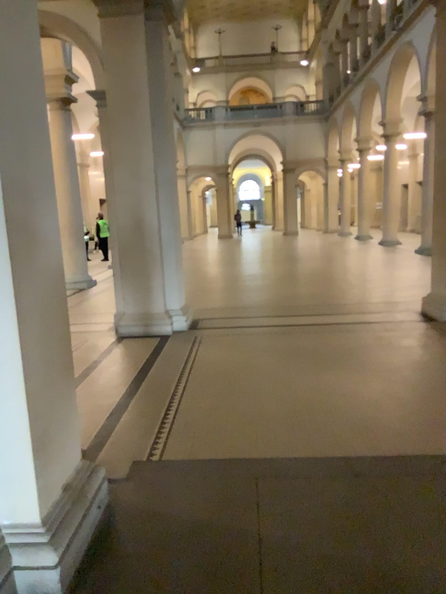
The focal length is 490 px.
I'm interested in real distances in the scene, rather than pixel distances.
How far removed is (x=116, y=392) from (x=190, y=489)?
5.56ft

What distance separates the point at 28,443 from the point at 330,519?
149 centimetres

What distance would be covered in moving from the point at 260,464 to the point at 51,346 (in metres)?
1.49

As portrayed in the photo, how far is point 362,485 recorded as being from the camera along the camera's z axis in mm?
2701

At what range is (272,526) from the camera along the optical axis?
238 centimetres

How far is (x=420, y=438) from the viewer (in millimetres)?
3188

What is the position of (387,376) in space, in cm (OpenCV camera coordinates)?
(149, 77, 437)

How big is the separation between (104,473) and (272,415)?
132 centimetres

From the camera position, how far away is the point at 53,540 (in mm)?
2086

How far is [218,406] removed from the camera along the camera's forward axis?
12.6 ft

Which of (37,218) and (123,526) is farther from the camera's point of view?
(123,526)

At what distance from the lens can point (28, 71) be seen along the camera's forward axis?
1989 mm

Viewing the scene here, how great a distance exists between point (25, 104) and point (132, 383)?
2965mm

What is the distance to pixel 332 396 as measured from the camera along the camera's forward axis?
3.96 m

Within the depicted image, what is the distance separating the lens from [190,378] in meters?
4.52

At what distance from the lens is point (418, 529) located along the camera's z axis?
2.31m

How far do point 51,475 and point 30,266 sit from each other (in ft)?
3.06

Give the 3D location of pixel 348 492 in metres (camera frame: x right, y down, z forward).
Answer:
(0.69, 1.10, 2.64)

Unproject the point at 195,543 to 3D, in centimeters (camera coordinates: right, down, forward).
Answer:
(-13, 119, 229)

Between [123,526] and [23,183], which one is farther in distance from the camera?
[123,526]
